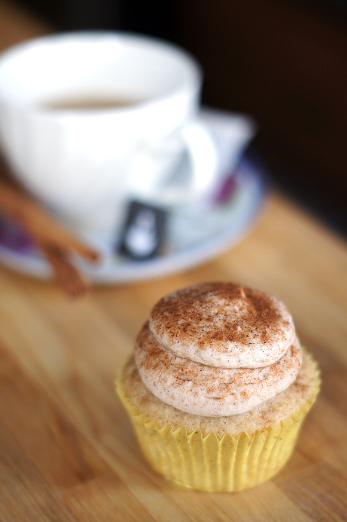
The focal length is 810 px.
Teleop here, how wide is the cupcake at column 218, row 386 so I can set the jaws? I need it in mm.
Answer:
Just about 69 millimeters.
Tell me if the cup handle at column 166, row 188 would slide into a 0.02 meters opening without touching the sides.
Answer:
No
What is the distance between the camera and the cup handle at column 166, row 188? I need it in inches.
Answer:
I'd estimate 16.0 inches.
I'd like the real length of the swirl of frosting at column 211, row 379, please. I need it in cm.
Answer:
Estimated 4.8 centimeters.
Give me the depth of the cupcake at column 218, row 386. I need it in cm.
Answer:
It's about 26.1 centimeters away.
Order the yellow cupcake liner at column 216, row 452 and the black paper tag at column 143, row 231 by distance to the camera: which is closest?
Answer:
The closer one is the yellow cupcake liner.
